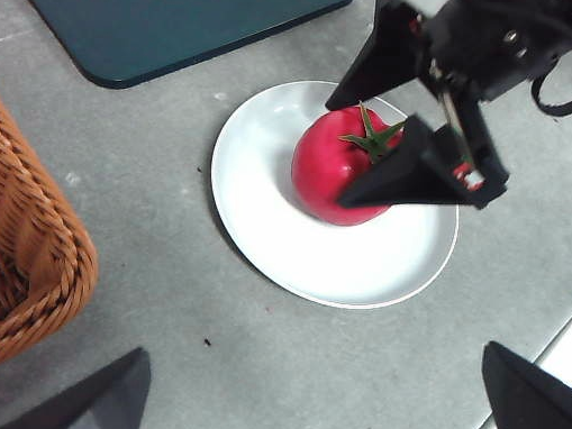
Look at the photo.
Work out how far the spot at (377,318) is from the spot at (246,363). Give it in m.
about 0.095 m
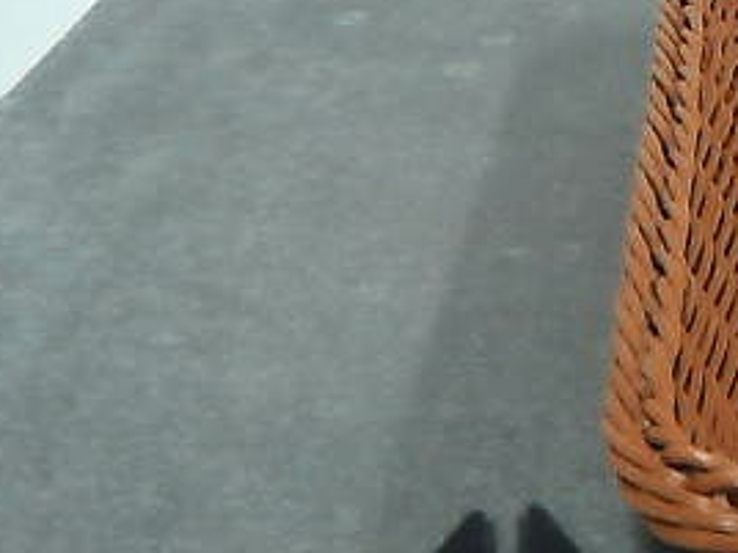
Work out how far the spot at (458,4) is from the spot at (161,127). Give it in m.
about 0.145 m
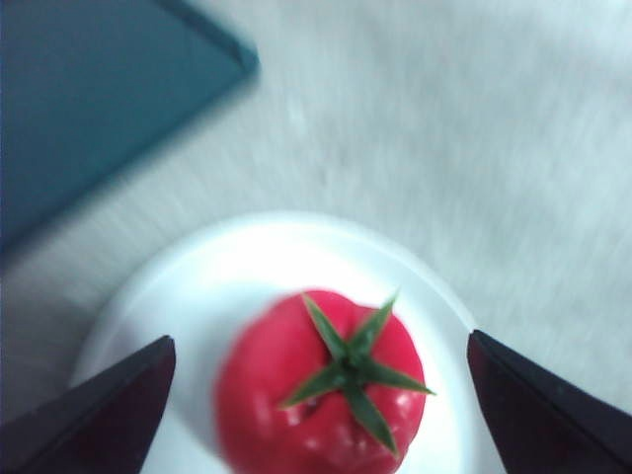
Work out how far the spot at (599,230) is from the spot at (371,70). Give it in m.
about 0.203 m
